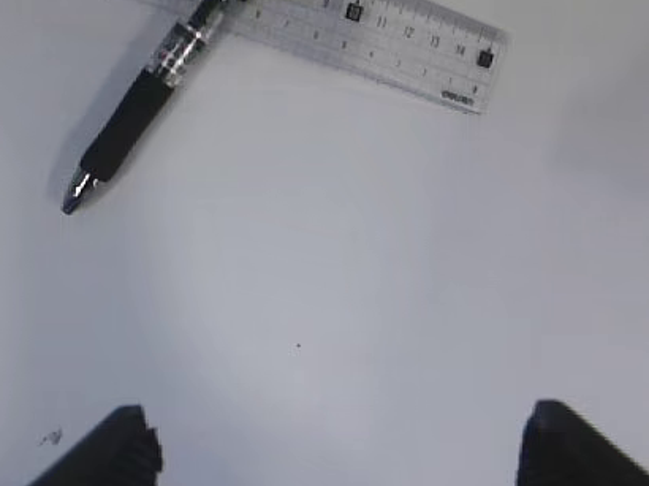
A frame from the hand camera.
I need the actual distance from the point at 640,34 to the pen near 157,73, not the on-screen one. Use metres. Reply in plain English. The point at 640,34 and the pen near 157,73 sit about 0.168 m from each other.
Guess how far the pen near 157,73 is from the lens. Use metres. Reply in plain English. The pen near 157,73 appears at a camera distance of 0.251 m.
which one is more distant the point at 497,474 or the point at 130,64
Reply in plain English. Looking at the point at 497,474 and the point at 130,64, the one further back is the point at 497,474.
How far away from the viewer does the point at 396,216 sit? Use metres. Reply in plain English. From the lens, the point at 396,216 is about 0.280 m away.
